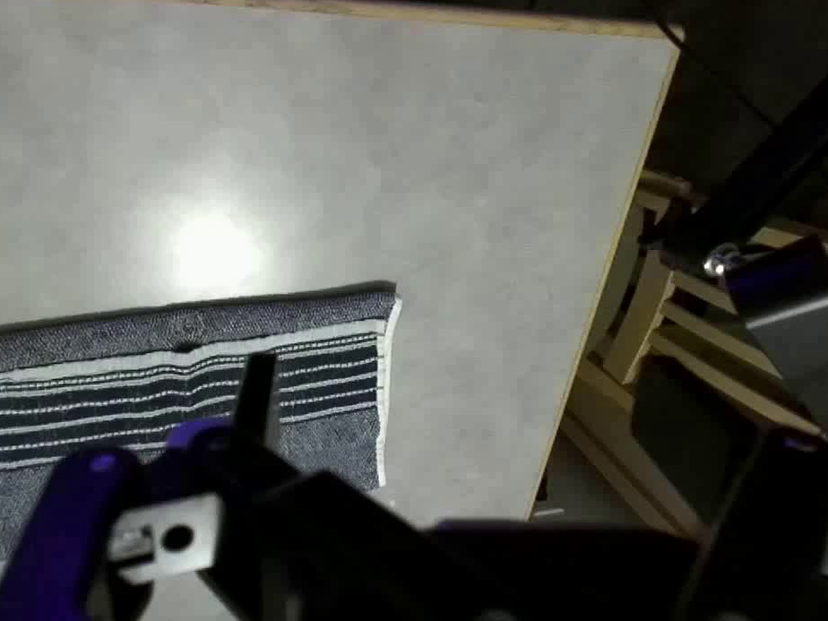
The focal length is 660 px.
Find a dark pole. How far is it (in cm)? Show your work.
Position in the image: (796, 139)
Edge pixels: (785, 118), (824, 159)
Size in the image = √((824 − 785)² + (159 − 118)²) = 57 px
Physical size ≈ 3.2 cm
Depth = focal length × physical size / size in the image = 660 × 3.2 / 57 = 37.1 cm
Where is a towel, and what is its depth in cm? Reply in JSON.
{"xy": [68, 412], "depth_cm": 58.8}
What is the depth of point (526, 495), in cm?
87.6
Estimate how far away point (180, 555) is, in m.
0.114
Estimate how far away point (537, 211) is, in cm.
65.1
